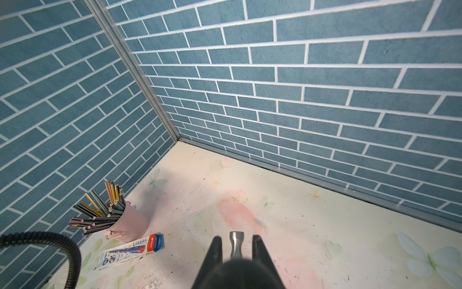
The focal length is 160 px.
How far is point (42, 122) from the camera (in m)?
0.47
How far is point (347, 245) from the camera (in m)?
0.41
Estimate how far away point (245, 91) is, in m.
0.46
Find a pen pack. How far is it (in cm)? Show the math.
Position in the image: (130, 251)
Edges: (98, 262), (164, 239)
Size in the image = √((164 - 98)² + (262 - 239)²) = 70 px
Actual size ≈ 21.0 cm
Depth = focal length · actual size / size in the image = 160 · 21.0 / 70 = 48.0 cm
